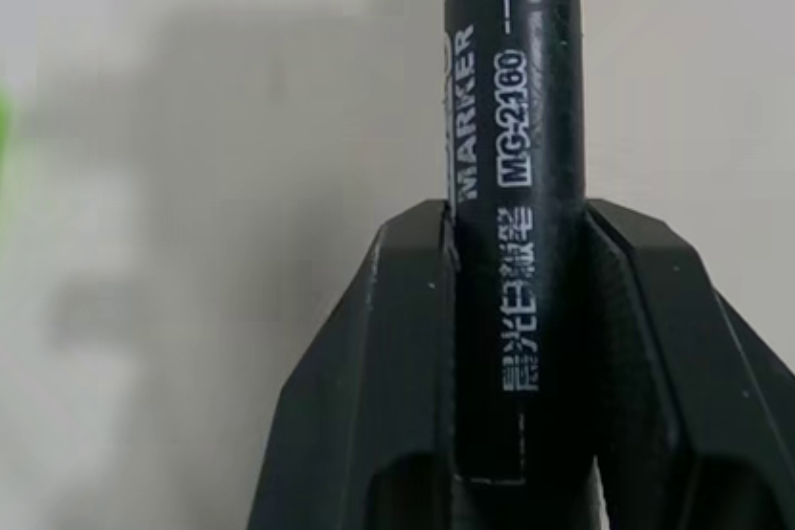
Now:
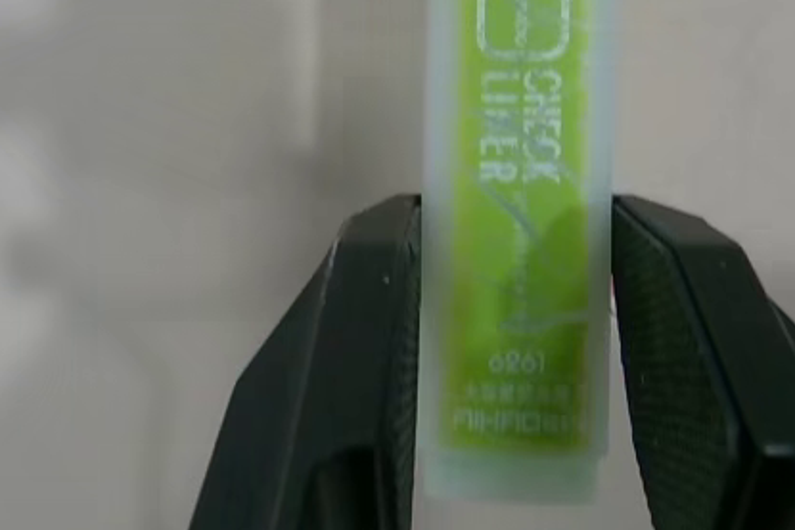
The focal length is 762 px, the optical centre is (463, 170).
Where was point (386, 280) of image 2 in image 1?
on the gripper
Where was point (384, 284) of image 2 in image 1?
on the gripper
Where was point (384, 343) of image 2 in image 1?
on the gripper
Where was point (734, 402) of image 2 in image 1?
on the gripper
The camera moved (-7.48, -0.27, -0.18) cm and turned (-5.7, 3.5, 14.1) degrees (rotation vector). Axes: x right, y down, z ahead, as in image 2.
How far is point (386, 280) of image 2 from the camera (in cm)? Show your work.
Same point in image 1: it moves with the camera, so can't triangulate
Estimated depth ≈ 7.2 cm
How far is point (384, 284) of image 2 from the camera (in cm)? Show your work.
Same point in image 1: it moves with the camera, so can't triangulate
Estimated depth ≈ 7.2 cm
